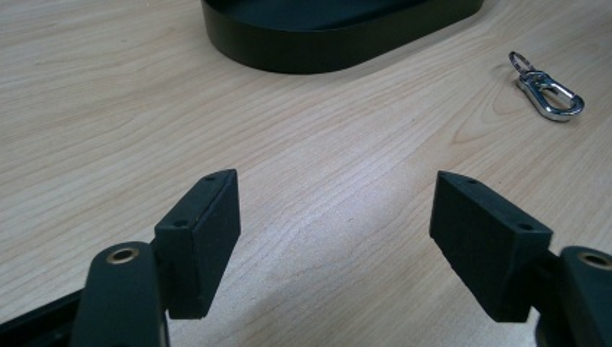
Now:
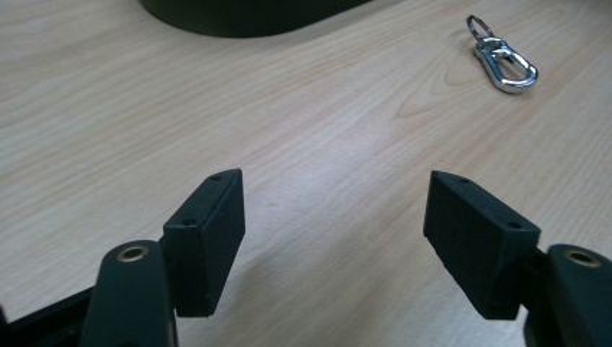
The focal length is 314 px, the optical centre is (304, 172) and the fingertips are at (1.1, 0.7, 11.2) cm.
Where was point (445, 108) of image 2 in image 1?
[497, 135]
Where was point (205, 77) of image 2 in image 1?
[277, 108]
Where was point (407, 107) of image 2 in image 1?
[462, 134]
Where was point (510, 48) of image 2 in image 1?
[552, 80]
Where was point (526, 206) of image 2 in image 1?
[587, 225]
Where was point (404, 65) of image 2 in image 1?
[454, 97]
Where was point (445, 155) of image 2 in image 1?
[502, 177]
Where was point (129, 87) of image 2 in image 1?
[213, 118]
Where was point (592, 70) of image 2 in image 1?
out of view
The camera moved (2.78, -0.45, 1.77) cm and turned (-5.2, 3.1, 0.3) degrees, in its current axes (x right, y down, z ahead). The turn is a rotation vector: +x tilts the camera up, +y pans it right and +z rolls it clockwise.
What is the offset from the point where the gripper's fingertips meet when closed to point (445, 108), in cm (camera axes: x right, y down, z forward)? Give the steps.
Same point in image 1: (497, 135)
Lens distortion: small
Without the rotation = (497, 135) rotated by (5.2, -3.1, -0.3) degrees = (477, 106)
Parallax in x = 477 - 445 = 32 px
Pixels from centre = 477 - 304 = 173 px
Depth = (focal length * move right - pixels from centre * move ahead) / parallax = (314 * 2.78 - 173 * 1.77) / 32 = (872.92 - 306.21) / 32 = 566.71 / 32 = 17.7 cm
Right of the camera = (x - centre x) * depth / focal length = (445 - 304) * 17.7 / 314 = 7.9 cm
Down from the camera = (y - centre y) * depth / focal length = (108 - 172) * 17.7 / 314 = -3.6 cm
Offset = (right, down, depth) - fingertips = (7.9, -3.6, 17.7) - (1.1, 0.7, 11.2) = (6.8, -4.3, 6.5) cm
Would closing now pinch that exact spot? no
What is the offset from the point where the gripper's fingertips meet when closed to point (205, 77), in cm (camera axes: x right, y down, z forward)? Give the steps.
Same point in image 1: (277, 108)
Lens distortion: small
Without the rotation = (277, 108) rotated by (5.2, -3.1, -0.3) degrees = (259, 77)
Parallax in x = 259 - 205 = 54 px
Pixels from centre = 259 - 304 = -45 px
Depth = (focal length * move right - pixels from centre * move ahead) / parallax = (314 * 2.78 - (-45) * 1.77) / 54 = (872.92 - (-79.65)) / 54 = 952.57 / 54 = 17.6 cm
Right of the camera = (x - centre x) * depth / focal length = (205 - 304) * 17.6 / 314 = -5.5 cm
Down from the camera = (y - centre y) * depth / focal length = (77 - 172) * 17.6 / 314 = -5.3 cm
Offset = (right, down, depth) - fingertips = (-5.5, -5.3, 17.6) - (1.1, 0.7, 11.2) = (-6.6, -6.0, 6.4) cm
Would closing now pinch that exact spot? no
